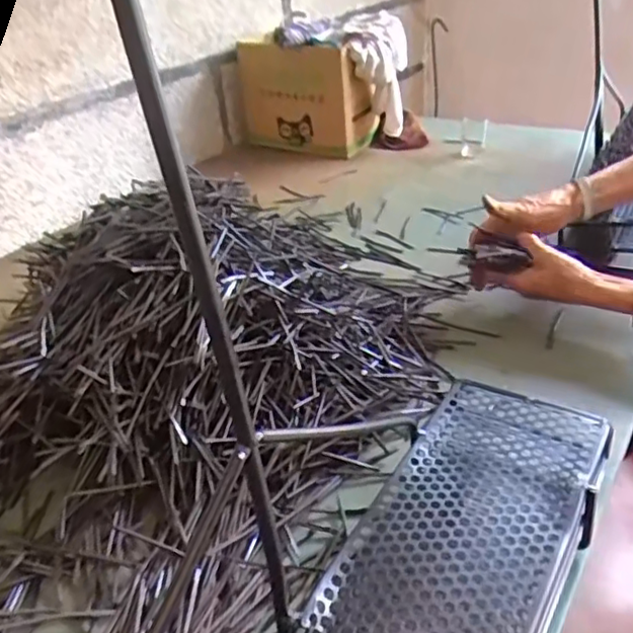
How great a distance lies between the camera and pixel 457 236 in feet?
3.610

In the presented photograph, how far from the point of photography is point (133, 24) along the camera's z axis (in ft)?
0.780

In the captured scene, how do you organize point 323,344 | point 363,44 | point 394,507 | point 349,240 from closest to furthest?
point 394,507 → point 323,344 → point 349,240 → point 363,44

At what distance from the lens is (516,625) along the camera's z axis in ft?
1.334

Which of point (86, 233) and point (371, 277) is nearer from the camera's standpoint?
point (86, 233)

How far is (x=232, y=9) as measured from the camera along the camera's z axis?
1.557 m

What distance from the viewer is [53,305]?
708 millimetres

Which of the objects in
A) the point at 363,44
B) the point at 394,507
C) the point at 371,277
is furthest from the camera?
the point at 363,44

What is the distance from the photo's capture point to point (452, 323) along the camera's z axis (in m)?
0.856

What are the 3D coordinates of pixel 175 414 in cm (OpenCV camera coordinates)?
(-13.6, 9.5, 60.8)

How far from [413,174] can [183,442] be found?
0.902 m

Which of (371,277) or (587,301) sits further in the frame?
(371,277)

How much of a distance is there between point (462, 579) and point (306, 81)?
4.048 ft

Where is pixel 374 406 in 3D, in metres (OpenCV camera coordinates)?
(0.062, 0.097, 0.681)

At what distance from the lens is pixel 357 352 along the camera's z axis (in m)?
0.733

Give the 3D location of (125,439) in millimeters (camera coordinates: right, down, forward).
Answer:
(-182, 117, 600)

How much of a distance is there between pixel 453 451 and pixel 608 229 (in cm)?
52.9

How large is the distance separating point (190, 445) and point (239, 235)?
284 mm

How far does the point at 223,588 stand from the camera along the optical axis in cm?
53.1

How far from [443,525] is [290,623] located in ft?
0.456

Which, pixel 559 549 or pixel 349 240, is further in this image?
pixel 349 240

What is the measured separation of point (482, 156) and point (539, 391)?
798 millimetres

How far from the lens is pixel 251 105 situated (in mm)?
1547
